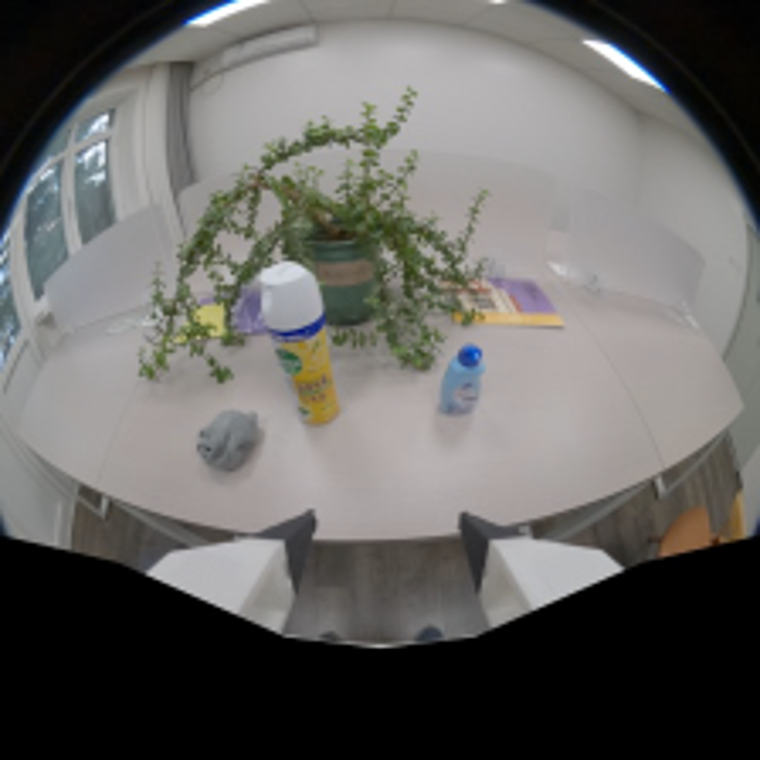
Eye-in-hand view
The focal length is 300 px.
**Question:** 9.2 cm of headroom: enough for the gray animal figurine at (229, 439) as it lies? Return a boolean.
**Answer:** true

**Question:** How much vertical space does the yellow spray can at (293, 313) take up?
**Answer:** 21.2 cm

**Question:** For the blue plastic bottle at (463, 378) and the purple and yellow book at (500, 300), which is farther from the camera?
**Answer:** the purple and yellow book

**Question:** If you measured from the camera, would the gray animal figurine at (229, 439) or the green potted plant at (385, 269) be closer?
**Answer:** the gray animal figurine

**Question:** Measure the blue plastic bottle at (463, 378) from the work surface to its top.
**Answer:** 10.8 cm

